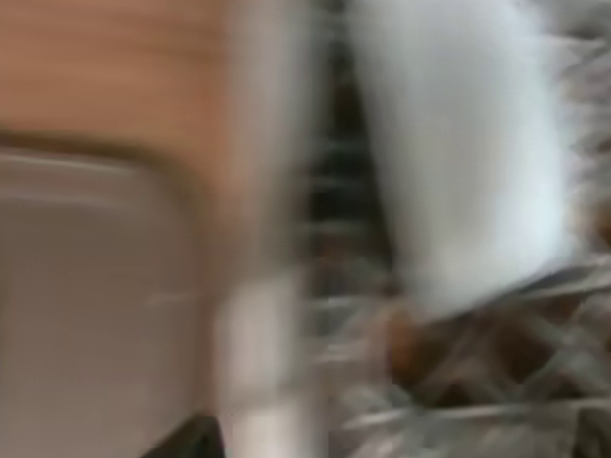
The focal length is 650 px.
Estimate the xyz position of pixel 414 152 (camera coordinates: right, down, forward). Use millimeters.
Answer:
(49, -34, 285)

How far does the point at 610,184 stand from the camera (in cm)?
29.6

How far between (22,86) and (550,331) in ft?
0.83

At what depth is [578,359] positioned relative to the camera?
0.28 m

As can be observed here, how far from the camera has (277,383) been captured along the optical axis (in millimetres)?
273

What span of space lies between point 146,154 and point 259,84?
0.06m

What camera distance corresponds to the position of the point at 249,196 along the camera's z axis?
0.29 m

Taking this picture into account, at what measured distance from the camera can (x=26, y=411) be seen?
26.5 centimetres

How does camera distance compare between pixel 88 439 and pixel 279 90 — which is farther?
pixel 279 90

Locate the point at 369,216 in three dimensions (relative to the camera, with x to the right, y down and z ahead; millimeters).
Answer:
(29, -6, 284)

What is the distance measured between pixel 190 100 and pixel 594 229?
0.20m

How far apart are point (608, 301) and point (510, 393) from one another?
65 mm

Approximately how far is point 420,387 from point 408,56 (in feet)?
0.47

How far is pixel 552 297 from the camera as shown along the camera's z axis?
28.4 cm

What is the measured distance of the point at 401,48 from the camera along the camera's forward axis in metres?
0.29

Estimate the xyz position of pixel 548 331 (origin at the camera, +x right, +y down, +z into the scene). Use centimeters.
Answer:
(11.0, 4.7, 28.1)

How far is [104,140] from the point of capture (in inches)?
11.26

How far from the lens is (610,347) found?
0.28 metres

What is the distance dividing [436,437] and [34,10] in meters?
0.25
